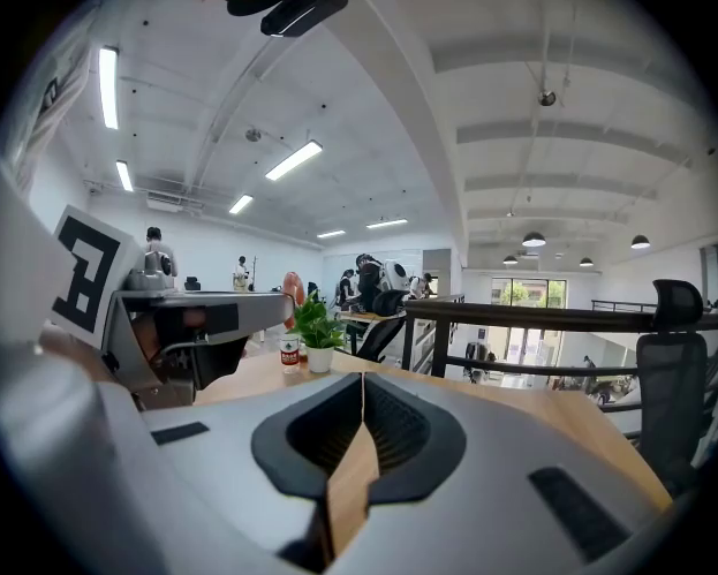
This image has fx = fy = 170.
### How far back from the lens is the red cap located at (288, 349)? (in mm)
533

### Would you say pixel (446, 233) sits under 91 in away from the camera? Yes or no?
No

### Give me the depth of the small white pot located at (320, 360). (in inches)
22.3

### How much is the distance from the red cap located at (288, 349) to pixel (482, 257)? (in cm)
706.1

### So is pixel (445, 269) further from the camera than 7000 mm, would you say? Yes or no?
No

